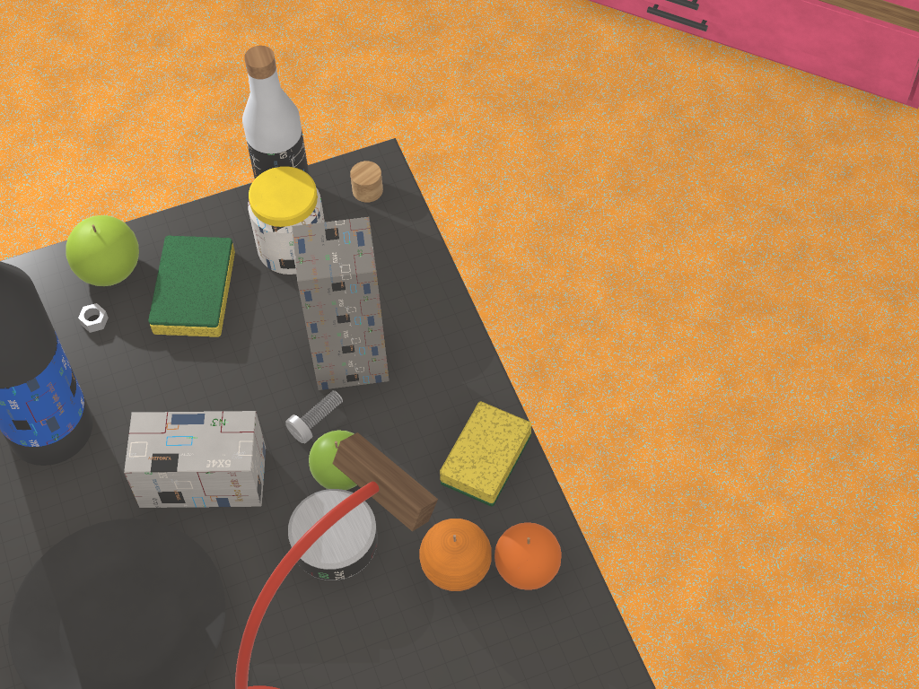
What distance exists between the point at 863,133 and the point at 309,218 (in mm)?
1353

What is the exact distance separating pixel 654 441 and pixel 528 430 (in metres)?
0.825

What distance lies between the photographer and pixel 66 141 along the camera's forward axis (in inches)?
105.40

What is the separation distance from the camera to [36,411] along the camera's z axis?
148.2cm

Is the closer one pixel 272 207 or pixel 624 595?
pixel 272 207

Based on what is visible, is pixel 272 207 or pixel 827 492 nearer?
pixel 272 207

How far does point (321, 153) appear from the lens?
265.1 cm

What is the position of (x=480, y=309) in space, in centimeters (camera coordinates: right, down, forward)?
(3.4, -5.5, 247.4)

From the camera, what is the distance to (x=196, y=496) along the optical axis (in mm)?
1519

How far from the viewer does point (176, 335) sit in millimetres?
1646

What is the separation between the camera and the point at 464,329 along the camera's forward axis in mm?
1645

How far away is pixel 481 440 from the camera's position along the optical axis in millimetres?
1542

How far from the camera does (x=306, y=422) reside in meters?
1.565

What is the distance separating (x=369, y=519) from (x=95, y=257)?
0.418 metres

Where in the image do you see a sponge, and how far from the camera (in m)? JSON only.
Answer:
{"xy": [192, 286], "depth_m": 1.651}

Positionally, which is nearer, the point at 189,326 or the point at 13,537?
the point at 13,537

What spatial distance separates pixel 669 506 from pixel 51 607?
1.066 metres

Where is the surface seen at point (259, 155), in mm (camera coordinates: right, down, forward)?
(-211, -200, 1638)

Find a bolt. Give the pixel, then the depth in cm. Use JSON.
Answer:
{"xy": [312, 417], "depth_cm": 156.7}
